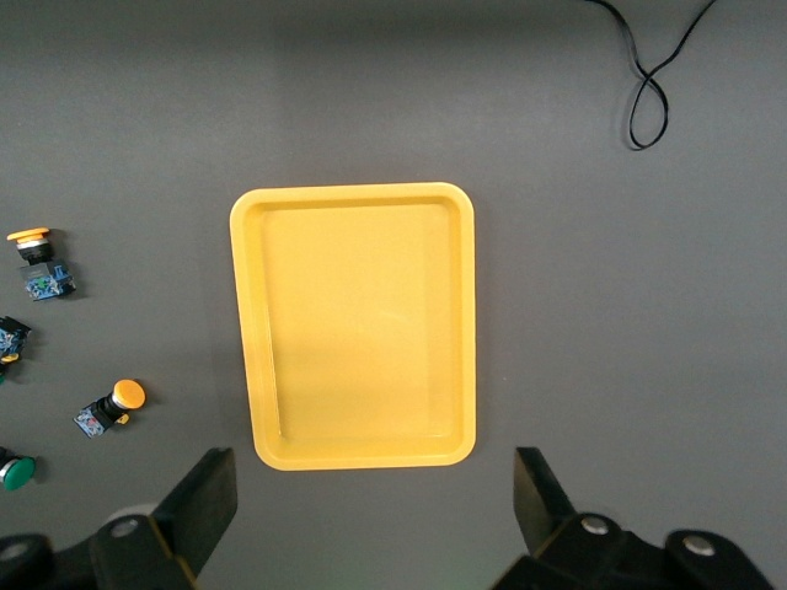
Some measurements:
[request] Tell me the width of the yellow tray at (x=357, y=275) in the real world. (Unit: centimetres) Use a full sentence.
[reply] The real-world width of the yellow tray at (x=357, y=275) is close to 26.5 centimetres.
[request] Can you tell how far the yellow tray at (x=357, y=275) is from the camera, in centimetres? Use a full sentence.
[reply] Looking through the camera, the yellow tray at (x=357, y=275) is about 55.6 centimetres away.
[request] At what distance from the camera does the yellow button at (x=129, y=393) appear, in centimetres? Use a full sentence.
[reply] The distance between the lens and the yellow button at (x=129, y=393) is 56.7 centimetres.
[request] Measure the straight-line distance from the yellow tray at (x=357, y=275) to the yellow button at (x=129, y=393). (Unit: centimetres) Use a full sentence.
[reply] Between the yellow tray at (x=357, y=275) and the yellow button at (x=129, y=393), the distance is 30.9 centimetres.
